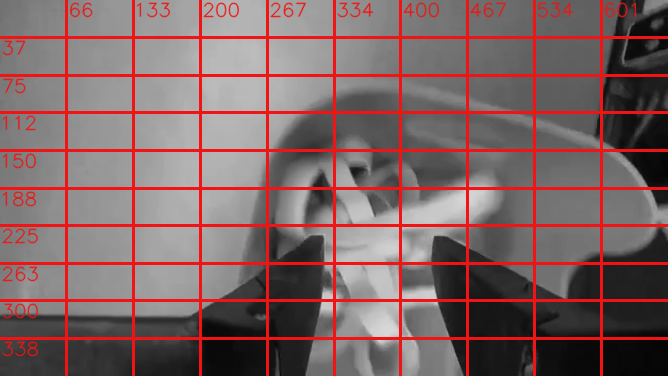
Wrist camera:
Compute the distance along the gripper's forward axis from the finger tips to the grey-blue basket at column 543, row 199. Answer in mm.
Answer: 89 mm.
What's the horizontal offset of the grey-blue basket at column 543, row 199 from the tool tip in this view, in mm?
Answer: Right: 112 mm.
